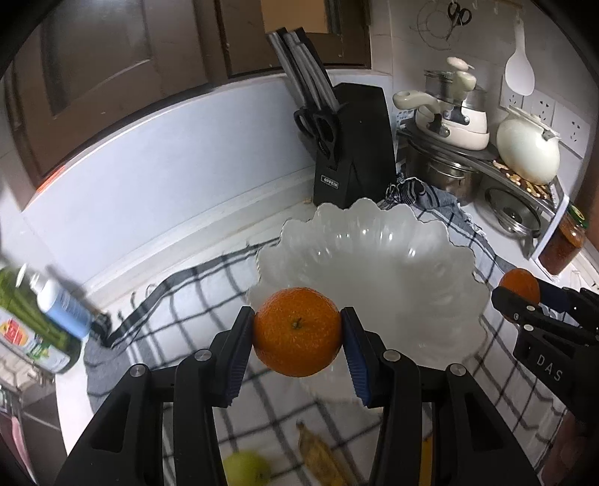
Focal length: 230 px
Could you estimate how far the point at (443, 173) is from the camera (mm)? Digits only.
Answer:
372
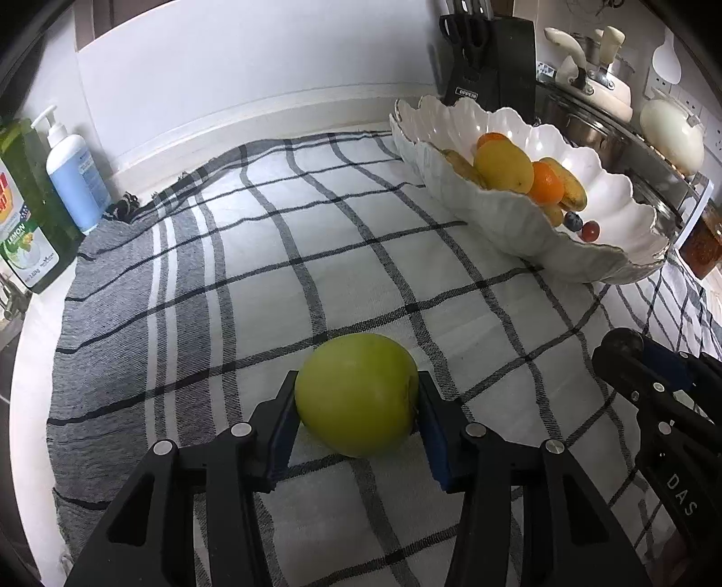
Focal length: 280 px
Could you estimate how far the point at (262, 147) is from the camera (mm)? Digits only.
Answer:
270
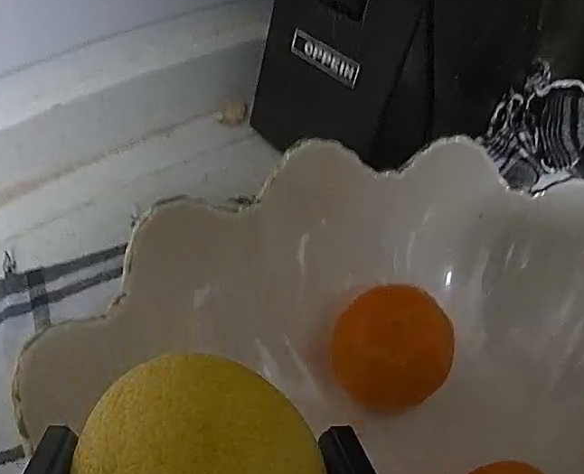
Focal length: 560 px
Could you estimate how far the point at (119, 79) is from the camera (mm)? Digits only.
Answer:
273
